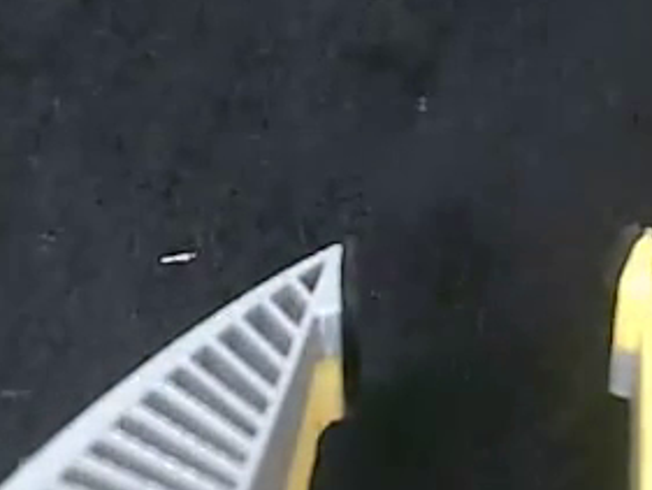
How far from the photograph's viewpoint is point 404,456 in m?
0.150

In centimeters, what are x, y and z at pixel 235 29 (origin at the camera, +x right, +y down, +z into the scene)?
(-1.3, -3.1, 15.0)

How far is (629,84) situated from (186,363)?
0.266 ft

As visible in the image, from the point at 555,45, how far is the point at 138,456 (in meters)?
0.088

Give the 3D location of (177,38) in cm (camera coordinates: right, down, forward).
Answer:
(-2.1, -2.9, 15.0)

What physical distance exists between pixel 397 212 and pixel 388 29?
27 millimetres

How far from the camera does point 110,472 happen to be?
9.7 centimetres

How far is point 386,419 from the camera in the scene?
5.92 inches

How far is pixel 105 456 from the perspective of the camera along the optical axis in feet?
0.324

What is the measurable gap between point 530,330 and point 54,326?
6.6 cm

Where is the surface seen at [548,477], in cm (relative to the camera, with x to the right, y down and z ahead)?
(3.1, 3.2, 15.1)

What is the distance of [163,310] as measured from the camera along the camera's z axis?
0.489 feet

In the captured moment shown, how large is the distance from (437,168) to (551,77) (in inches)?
0.86

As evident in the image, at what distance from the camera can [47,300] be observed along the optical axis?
0.487 ft

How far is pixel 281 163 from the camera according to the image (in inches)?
5.92

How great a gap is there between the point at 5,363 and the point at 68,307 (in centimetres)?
1.1

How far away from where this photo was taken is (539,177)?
15.2 centimetres

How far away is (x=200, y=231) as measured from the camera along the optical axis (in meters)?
0.150
